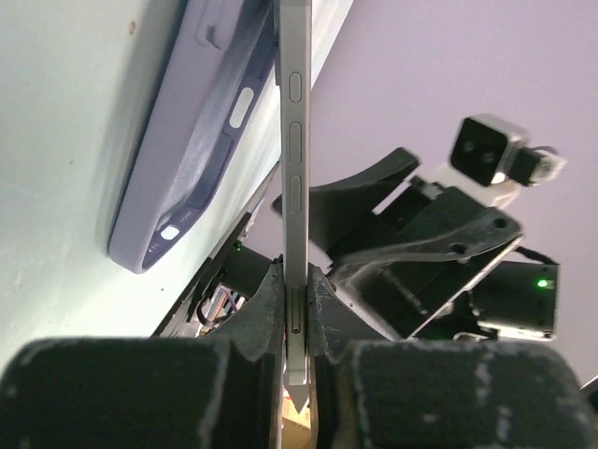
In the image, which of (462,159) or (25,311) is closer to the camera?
(25,311)

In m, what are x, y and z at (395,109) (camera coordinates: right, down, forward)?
(0.173, -0.217, 0.673)

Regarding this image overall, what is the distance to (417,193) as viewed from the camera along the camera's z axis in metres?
0.274

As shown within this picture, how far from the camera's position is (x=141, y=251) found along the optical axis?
4.06 inches

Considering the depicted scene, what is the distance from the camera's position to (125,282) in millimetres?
159

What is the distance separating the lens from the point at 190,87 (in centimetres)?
8.4

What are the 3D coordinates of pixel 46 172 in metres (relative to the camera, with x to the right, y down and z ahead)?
(-0.049, -0.010, 0.069)

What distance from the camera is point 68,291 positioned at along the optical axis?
0.105 m

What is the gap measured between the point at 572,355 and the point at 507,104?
2.031 feet

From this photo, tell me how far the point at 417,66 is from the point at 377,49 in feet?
0.247

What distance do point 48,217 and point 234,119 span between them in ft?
0.315

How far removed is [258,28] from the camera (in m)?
0.141

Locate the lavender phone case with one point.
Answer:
(197, 131)

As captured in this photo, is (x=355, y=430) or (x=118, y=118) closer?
(x=355, y=430)

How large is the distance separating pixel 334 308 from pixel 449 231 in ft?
0.546

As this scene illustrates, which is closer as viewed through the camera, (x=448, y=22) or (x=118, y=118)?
(x=118, y=118)

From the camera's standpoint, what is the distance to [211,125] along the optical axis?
0.146 meters

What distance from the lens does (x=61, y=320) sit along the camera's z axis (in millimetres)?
110
